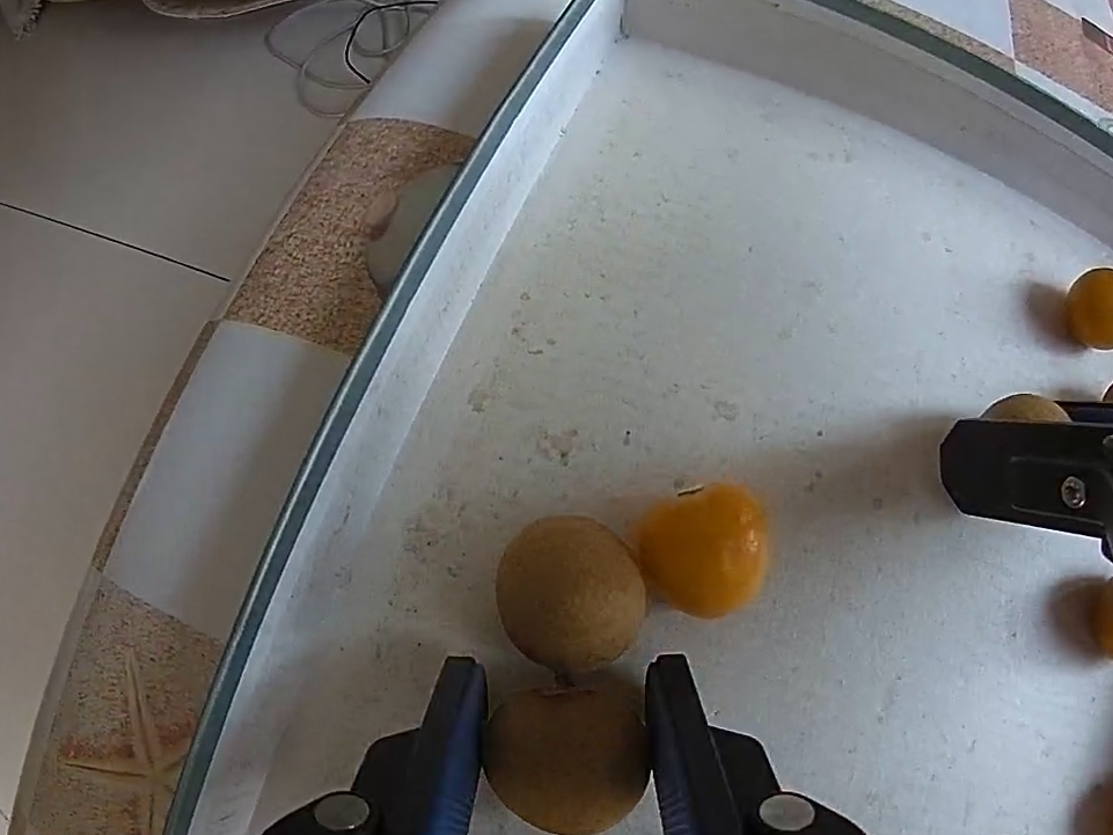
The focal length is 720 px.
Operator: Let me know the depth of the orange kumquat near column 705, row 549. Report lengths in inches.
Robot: 4.6 in
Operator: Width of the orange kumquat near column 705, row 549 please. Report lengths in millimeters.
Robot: 23 mm
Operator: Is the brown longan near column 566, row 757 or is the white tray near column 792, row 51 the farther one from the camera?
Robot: the white tray
